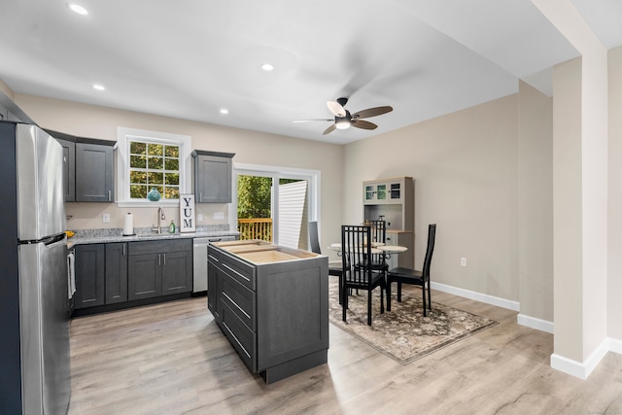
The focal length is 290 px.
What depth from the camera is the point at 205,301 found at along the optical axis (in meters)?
4.09

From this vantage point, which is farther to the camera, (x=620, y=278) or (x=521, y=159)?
(x=521, y=159)

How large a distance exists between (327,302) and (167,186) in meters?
3.59

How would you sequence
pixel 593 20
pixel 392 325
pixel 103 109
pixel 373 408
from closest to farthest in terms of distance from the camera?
pixel 373 408
pixel 593 20
pixel 392 325
pixel 103 109

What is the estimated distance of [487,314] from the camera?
355 centimetres

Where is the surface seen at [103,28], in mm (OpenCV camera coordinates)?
(-1723, -1485, 2369)

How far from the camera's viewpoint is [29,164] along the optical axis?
132 centimetres

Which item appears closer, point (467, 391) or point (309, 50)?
point (467, 391)

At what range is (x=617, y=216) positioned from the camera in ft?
8.45

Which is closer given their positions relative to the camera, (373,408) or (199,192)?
(373,408)

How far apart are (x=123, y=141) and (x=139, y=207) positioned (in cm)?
101

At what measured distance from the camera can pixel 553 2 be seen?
73.0 inches

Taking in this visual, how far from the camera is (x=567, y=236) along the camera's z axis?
7.50 ft

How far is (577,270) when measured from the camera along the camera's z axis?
223 centimetres

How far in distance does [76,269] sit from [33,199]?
2.75 m

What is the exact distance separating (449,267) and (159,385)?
13.4ft

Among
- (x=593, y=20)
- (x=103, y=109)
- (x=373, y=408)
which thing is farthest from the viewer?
(x=103, y=109)

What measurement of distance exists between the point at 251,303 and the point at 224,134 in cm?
376

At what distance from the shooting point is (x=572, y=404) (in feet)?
6.28

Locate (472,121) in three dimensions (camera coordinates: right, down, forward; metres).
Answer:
(2.39, -1.28, 4.21)

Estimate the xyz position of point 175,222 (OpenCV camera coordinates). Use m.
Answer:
(-2.20, 0.24, 4.62)

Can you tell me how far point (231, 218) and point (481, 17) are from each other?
4445mm

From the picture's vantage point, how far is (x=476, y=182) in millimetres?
4172
